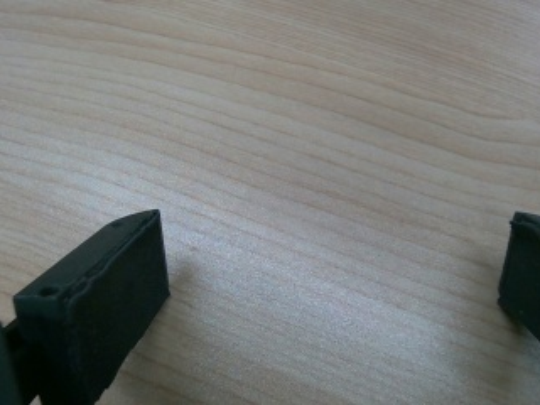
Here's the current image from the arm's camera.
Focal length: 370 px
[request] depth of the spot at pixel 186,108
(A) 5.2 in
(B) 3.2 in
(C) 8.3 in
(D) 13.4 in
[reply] A
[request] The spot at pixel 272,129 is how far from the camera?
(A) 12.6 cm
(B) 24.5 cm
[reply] A
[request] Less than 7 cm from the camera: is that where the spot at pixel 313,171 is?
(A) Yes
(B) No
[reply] B
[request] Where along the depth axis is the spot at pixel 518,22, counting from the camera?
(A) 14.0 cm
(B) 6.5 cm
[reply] A
